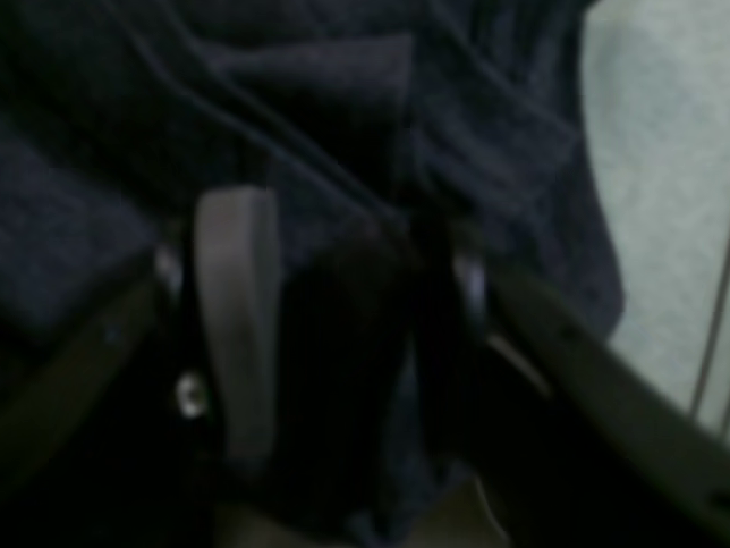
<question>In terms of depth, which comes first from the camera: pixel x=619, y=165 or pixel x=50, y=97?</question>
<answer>pixel x=50, y=97</answer>
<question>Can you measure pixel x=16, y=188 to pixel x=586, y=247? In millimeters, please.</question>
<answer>121 mm</answer>
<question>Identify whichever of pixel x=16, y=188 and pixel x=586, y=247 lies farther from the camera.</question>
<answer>pixel x=586, y=247</answer>
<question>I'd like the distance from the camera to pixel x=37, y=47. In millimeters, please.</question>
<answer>107 mm</answer>
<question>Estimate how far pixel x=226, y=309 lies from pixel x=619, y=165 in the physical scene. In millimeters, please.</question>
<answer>112 mm</answer>
